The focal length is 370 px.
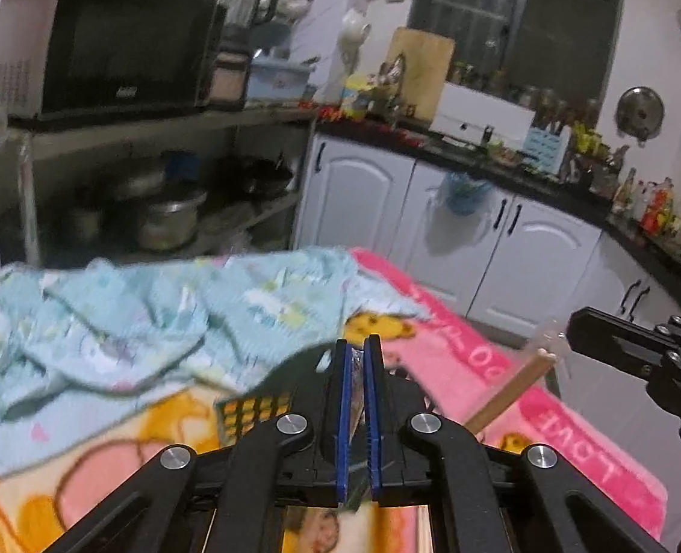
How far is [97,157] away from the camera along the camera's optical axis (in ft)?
2.825

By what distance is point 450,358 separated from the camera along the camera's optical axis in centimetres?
53.9

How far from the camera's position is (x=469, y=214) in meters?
1.322

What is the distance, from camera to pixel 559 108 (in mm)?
1518

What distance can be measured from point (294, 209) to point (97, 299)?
1190mm

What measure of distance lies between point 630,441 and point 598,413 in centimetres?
20.5

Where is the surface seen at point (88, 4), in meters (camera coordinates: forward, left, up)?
(0.360, 0.403, 0.421)

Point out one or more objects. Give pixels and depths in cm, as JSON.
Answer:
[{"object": "crumpled light blue cloth", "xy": [111, 328], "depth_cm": 37.3}, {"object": "pink cartoon blanket", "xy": [566, 417], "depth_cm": 45.9}, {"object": "dark perforated utensil basket", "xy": [256, 409], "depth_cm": 26.6}]

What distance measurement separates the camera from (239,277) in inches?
23.27

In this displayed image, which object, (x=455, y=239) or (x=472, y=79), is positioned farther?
(x=472, y=79)

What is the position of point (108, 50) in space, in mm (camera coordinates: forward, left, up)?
(450, 398, 376)

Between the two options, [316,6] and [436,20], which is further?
[436,20]

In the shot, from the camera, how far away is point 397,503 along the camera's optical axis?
65 millimetres

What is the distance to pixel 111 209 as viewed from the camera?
31.42 inches

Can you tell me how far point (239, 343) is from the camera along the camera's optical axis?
425 mm

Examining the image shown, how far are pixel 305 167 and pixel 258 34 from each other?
57.4cm

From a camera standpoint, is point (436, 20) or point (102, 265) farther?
point (436, 20)

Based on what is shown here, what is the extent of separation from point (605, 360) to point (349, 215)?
1435 millimetres
